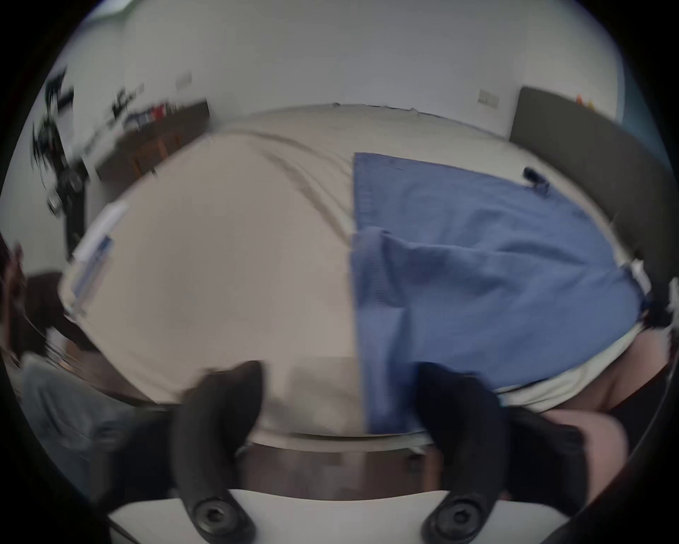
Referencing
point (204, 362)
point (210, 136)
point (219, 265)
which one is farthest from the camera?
point (210, 136)

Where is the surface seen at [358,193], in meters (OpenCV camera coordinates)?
(0.024, -0.099, 0.240)

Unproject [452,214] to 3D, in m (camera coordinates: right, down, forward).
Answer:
(0.132, -0.069, 0.207)

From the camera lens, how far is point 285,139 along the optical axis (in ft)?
1.429

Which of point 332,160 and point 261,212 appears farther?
point 332,160

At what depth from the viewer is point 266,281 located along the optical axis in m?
0.171

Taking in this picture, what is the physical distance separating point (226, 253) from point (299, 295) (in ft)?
0.330

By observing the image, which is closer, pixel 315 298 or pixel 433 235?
pixel 315 298

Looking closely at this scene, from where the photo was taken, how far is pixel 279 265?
0.181 meters

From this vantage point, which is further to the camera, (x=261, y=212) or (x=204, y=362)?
(x=261, y=212)

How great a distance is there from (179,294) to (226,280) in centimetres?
6.1

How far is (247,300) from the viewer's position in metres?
0.161

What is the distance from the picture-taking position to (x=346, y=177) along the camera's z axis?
0.897ft

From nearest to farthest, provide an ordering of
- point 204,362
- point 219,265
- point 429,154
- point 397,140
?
point 204,362 < point 219,265 < point 429,154 < point 397,140

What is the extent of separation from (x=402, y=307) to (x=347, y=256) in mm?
67

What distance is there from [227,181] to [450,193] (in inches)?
14.11

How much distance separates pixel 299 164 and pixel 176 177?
365mm

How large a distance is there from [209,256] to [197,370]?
12.1 cm

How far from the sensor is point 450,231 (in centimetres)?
19.0

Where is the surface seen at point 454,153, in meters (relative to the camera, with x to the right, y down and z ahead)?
(0.288, -0.300, 0.394)

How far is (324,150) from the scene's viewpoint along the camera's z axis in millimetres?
357

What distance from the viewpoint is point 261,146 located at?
415 millimetres

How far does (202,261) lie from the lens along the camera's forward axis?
18.9 cm
